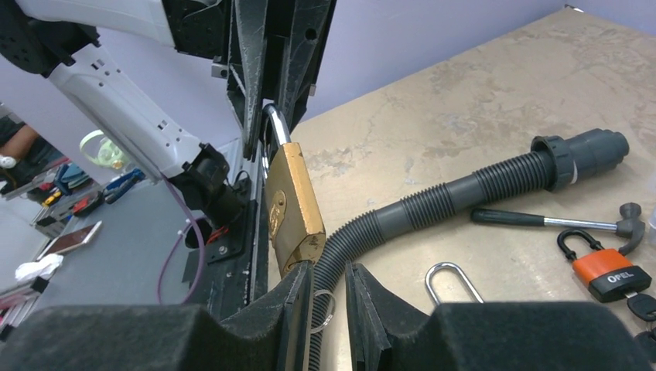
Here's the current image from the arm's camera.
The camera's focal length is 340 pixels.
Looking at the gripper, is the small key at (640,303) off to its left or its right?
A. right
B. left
A
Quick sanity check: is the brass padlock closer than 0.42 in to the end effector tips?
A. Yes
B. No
B
